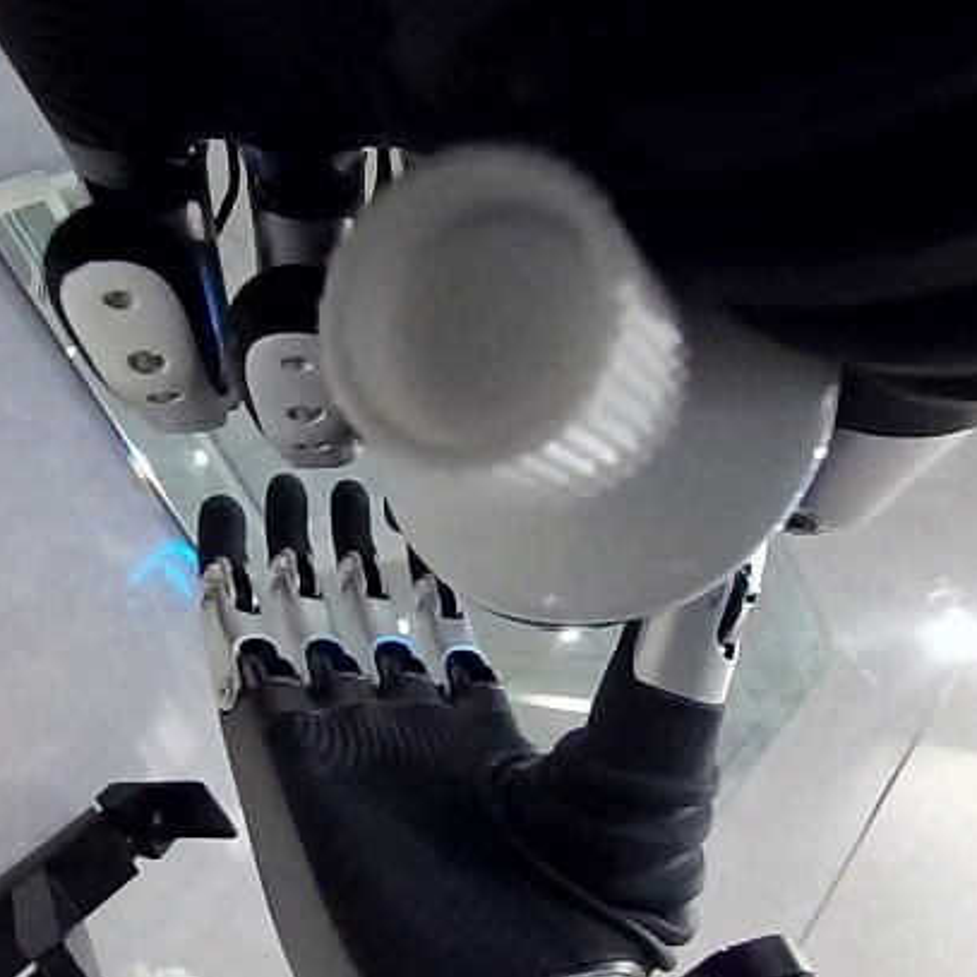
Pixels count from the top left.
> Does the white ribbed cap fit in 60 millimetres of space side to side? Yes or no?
Yes
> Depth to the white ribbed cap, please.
60 millimetres
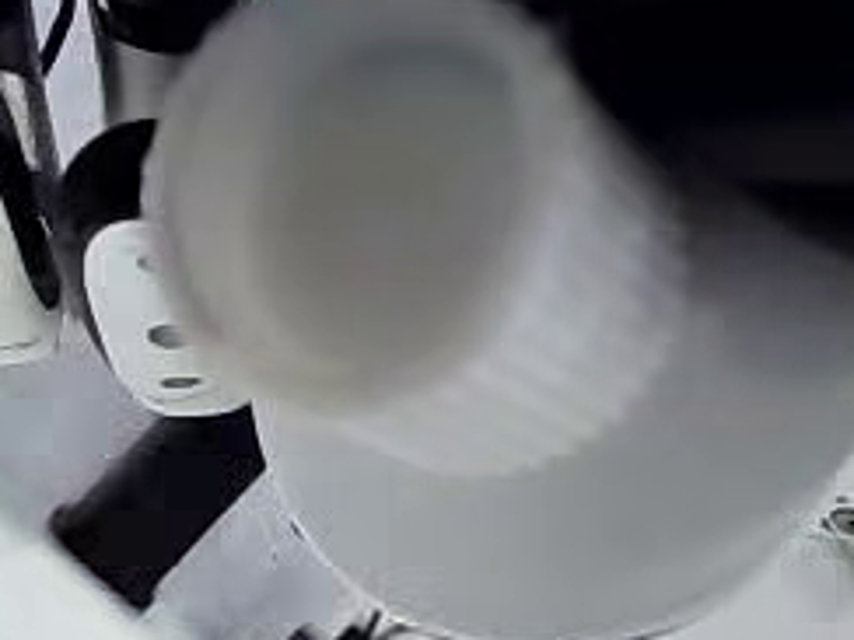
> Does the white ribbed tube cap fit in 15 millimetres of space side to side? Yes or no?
No
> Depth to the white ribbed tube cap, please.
59 millimetres
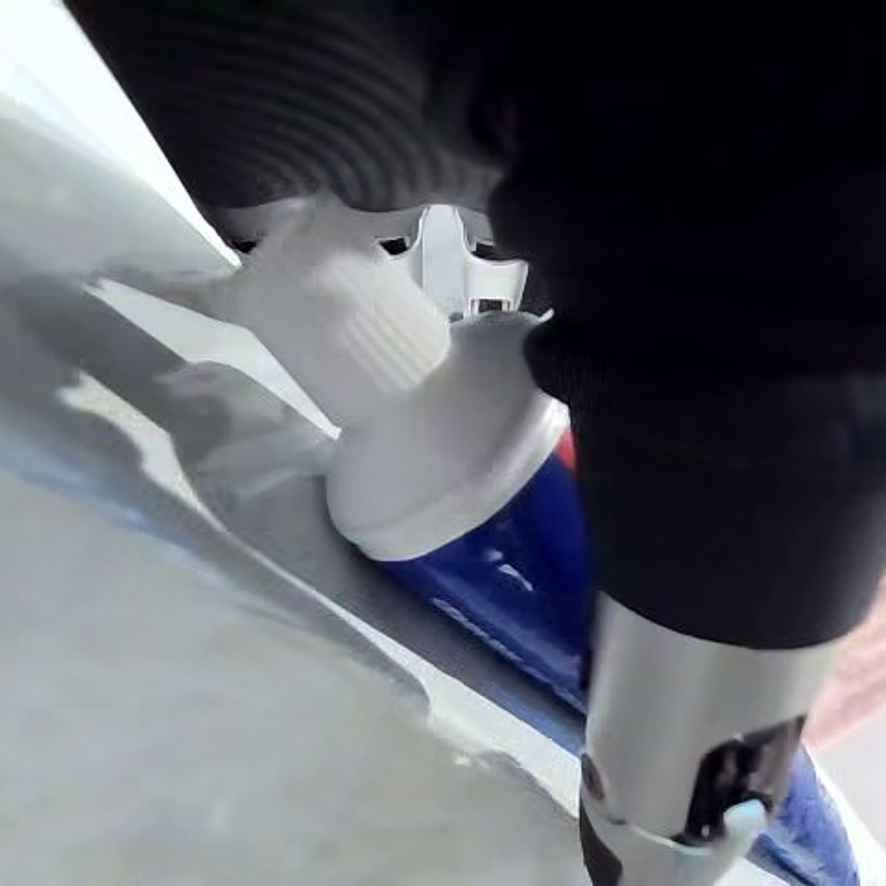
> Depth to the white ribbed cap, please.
84 millimetres
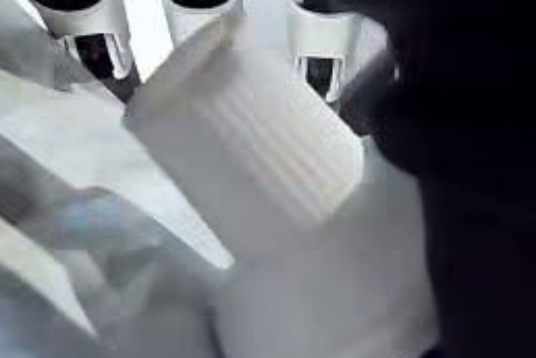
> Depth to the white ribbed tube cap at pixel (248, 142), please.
82 millimetres
